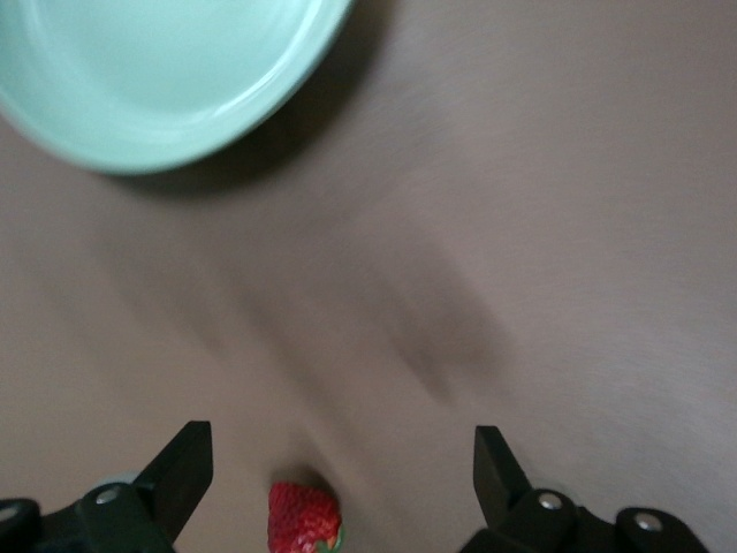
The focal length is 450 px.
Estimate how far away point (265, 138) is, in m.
0.194
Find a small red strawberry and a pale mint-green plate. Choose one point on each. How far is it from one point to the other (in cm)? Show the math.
Small red strawberry: at (305, 521), depth ≈ 18.4 cm
Pale mint-green plate: at (121, 85), depth ≈ 20.4 cm
Difference across the image ≈ 20.9 cm
Depth difference = 20.4 − 18.4 = 2.0 cm
Straight-line distance = √(difference across the image² + depth difference²) = √(20.9² + 2.0²) = 21.0 cm
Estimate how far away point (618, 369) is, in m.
0.168
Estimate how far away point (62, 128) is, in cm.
20.0
